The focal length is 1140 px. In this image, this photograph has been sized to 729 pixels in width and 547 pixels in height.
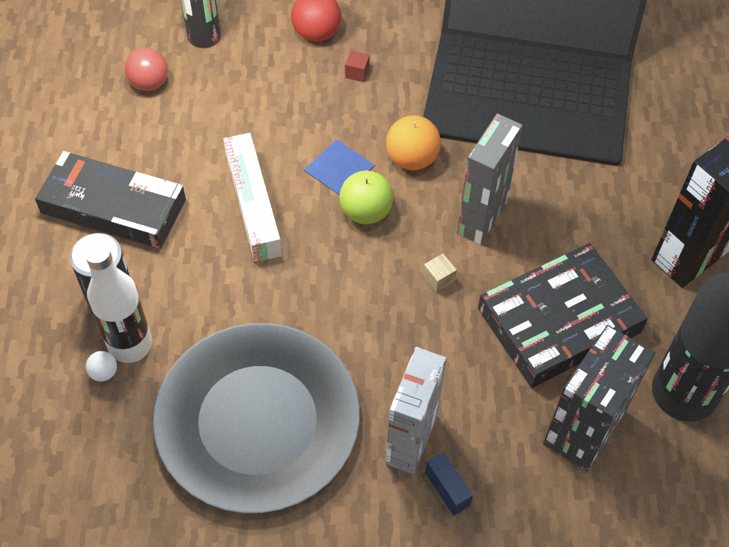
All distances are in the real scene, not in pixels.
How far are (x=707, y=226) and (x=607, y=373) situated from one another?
0.888 feet

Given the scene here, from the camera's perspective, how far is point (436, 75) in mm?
1766

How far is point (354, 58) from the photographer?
175.9 cm

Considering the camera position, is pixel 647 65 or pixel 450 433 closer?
pixel 450 433

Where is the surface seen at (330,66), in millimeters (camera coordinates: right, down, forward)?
(-53, -325, 1790)

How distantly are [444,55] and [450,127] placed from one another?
14.3 centimetres

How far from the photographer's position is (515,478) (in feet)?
4.73

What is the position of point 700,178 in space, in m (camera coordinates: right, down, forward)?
(0.419, -0.118, 1.418)

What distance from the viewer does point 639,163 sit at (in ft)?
5.57

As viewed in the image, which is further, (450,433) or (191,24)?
(191,24)

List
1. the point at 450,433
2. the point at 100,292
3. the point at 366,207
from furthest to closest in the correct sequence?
the point at 366,207 > the point at 450,433 > the point at 100,292

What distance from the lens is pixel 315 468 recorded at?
4.698 ft

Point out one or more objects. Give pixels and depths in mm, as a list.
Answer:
- tile (337, 165): 1688 mm

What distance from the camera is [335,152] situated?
1.70 m

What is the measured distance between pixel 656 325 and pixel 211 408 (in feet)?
2.00

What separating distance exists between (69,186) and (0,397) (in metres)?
0.32

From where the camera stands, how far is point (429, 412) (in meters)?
1.36

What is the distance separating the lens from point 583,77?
69.55 inches
